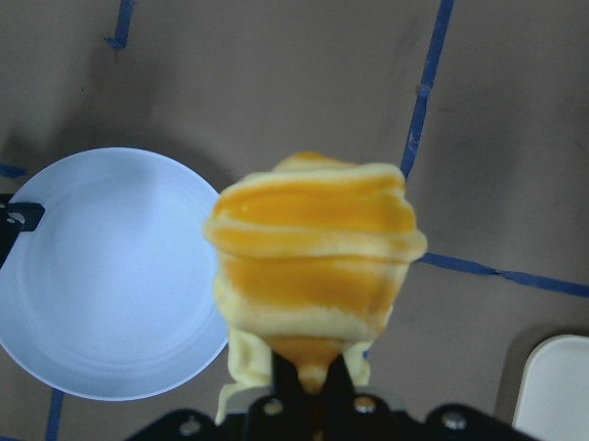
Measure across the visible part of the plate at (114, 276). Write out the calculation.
Physical size ≈ 19.8 cm
Opposite edges: (92, 150), (110, 400)
Apparent size = √((110 − 92)² + (400 − 150)²) = 251 px
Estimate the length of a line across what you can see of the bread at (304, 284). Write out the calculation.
Physical size ≈ 5.6 cm
Opposite edges: (214, 291), (405, 278)
Apparent size = √((405 − 214)² + (291 − 278)²) = 191 px
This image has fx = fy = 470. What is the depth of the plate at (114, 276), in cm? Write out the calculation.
Depth = focal length × physical size / apparent size = 470 × 19.8 / 251 = 37.1 cm
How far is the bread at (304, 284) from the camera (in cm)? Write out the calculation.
Depth = focal length × physical size / apparent size = 470 × 5.6 / 191 = 13.8 cm
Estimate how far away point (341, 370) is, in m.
0.134
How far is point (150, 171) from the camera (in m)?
0.378
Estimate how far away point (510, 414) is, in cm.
40.1
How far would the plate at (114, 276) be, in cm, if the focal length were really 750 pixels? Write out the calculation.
Depth = focal length × physical size / apparent size = 750 × 19.8 / 251 = 59.2 cm
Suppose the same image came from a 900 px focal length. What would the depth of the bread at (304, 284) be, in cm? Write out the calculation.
Depth = focal length × physical size / apparent size = 900 × 5.6 / 191 = 26.4 cm
